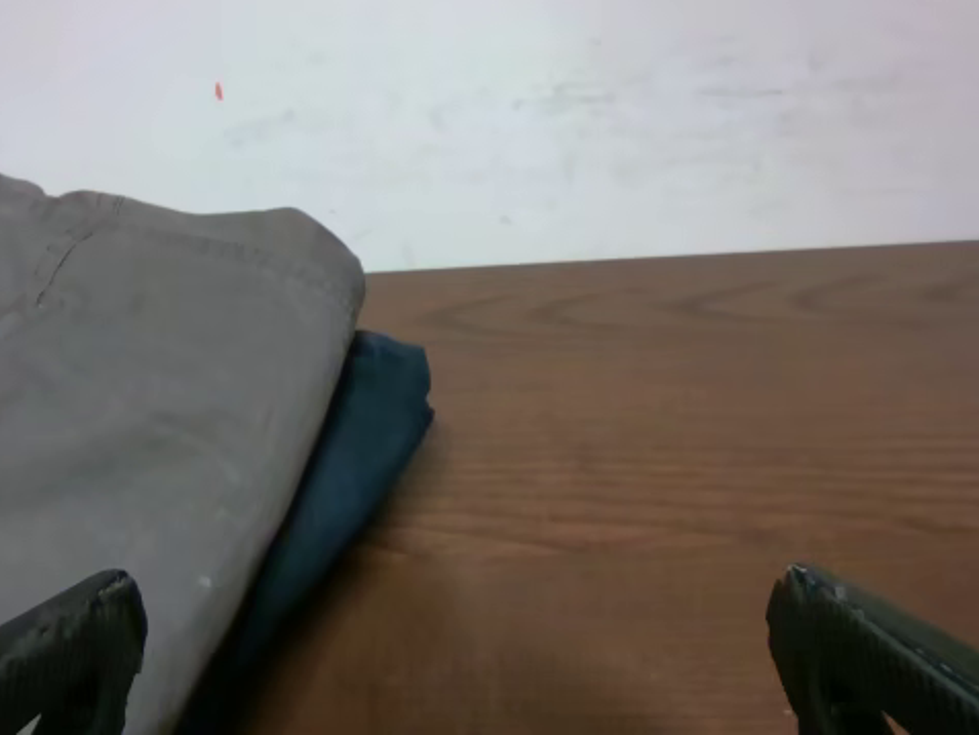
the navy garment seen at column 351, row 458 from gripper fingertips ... 183 millimeters
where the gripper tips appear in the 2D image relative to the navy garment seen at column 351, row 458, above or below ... below
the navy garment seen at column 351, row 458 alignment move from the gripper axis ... left 43 millimeters, down 82 millimeters
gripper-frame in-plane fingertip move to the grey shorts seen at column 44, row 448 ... left 135 millimeters, down 47 millimeters
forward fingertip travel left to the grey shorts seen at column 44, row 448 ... 111 millimeters
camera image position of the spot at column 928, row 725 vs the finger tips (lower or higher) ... lower
